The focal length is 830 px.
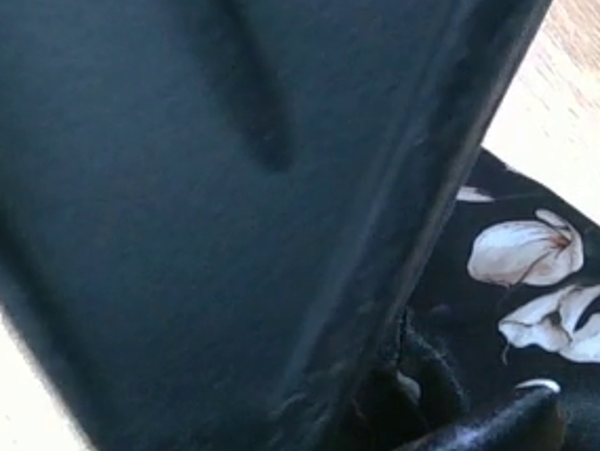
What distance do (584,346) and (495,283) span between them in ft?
0.045

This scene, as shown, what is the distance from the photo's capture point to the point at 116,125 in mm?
53

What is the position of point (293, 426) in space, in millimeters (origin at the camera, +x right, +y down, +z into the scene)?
(0, 15, 61)

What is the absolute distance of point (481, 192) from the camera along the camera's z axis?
11.2 cm

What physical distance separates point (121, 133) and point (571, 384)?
0.206 feet

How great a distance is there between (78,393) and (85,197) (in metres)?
0.015

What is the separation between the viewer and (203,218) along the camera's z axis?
5.4 centimetres

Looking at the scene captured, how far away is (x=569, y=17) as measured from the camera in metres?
0.258

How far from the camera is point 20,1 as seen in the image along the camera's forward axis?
0.168 ft

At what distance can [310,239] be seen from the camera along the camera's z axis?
0.053 meters

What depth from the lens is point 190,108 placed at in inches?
2.02

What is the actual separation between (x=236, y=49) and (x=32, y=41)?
0.039 feet

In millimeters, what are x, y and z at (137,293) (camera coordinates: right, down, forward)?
(-10, 5, 57)

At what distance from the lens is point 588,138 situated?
24.3 cm

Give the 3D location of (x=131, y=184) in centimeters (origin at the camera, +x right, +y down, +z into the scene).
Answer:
(-1.0, -0.2, 5.4)

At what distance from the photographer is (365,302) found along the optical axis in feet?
0.182
